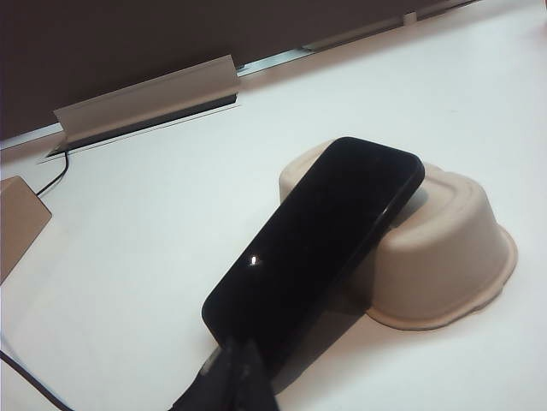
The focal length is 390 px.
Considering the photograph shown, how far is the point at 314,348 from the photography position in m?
0.239

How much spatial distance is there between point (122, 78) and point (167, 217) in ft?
1.500

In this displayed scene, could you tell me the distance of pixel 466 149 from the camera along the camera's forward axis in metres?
0.356

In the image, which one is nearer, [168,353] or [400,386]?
[400,386]

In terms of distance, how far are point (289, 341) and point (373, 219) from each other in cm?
8.3

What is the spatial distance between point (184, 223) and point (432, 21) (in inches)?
22.54

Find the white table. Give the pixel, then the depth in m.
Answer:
(127, 257), 0.377 m

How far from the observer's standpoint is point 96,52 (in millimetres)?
719

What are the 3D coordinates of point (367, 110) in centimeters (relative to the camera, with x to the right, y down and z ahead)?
(10.9, -11.5, 47.9)

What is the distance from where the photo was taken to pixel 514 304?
0.735 feet

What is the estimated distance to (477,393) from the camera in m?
0.192

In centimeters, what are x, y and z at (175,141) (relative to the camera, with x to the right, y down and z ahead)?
(-15.5, -9.5, 58.9)

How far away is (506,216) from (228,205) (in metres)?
0.245

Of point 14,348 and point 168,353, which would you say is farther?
point 14,348

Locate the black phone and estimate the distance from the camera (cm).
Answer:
(316, 247), 23.2 cm

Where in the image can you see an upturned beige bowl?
(445,257)

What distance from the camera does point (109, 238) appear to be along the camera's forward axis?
1.363 feet

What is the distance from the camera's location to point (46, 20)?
2.244ft

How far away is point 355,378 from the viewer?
0.217 metres

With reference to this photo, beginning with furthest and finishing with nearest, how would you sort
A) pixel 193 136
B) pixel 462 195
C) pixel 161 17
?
pixel 161 17
pixel 193 136
pixel 462 195
